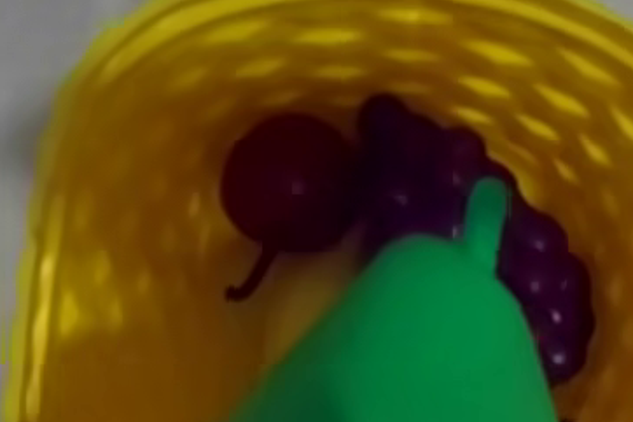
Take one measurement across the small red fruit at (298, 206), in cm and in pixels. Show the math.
True span ≈ 4.7 cm
Opposite edges: (224, 206), (352, 206)
Span in the image = 352 - 224 = 128 px
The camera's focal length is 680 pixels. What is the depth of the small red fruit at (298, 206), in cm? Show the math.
Depth = focal length × true span / span in the image = 680 × 4.7 / 128 = 25.0 cm
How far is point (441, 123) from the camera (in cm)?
24.7
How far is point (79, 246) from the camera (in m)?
0.193
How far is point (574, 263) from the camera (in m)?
0.237
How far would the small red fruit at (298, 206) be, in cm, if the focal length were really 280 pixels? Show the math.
Depth = focal length × true span / span in the image = 280 × 4.7 / 128 = 10.3 cm
